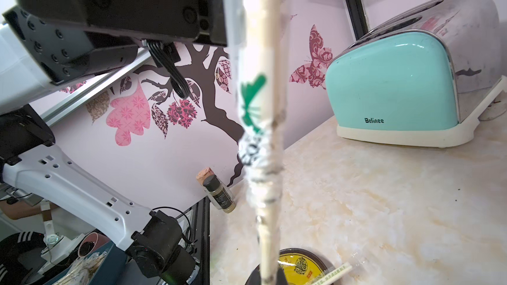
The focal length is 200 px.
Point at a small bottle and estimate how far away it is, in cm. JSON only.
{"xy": [217, 190], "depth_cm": 52.8}
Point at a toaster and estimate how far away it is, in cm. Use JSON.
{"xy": [414, 82], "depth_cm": 31.1}
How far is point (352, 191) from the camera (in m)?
0.383
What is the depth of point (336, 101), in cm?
47.9
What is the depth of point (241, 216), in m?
0.514
